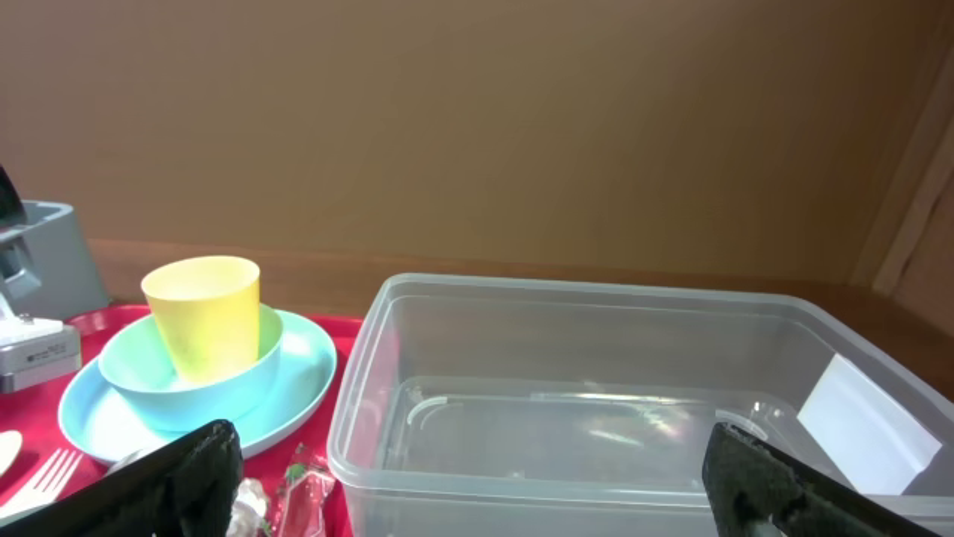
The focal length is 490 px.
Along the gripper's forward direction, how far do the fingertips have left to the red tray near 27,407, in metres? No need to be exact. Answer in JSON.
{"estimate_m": 0.19}
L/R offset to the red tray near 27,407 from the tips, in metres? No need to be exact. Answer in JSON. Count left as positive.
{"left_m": 0.32}
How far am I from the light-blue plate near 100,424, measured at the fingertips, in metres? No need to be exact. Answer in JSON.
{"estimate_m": 0.35}
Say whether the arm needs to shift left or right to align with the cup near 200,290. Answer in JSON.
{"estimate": "left"}
